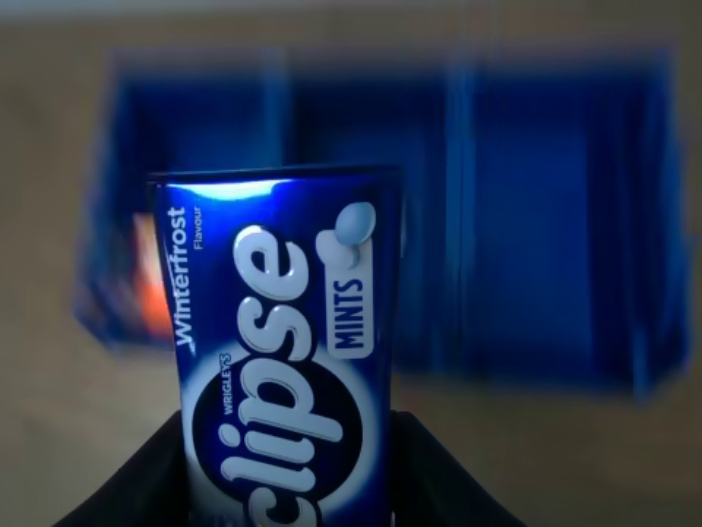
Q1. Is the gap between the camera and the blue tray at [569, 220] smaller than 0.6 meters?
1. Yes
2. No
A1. 1. Yes

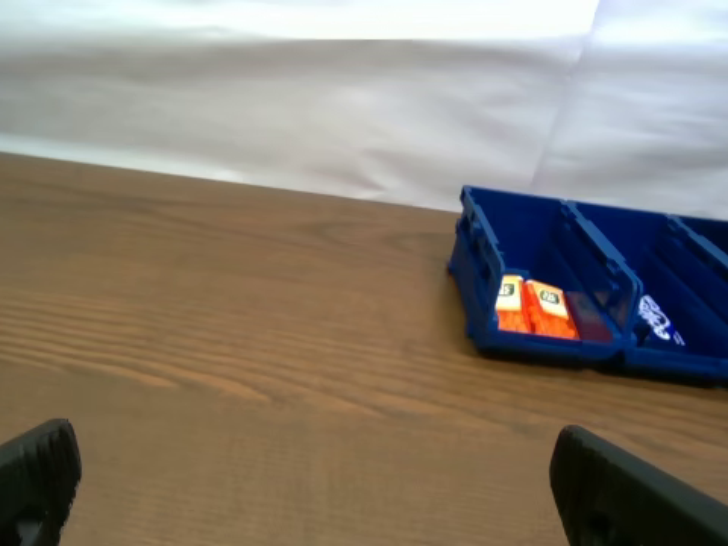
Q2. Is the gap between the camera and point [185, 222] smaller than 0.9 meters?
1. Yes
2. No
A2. 1. Yes

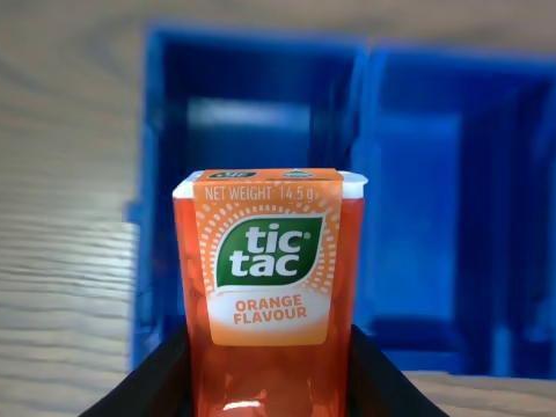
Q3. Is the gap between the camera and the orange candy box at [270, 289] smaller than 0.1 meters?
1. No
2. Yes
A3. 2. Yes

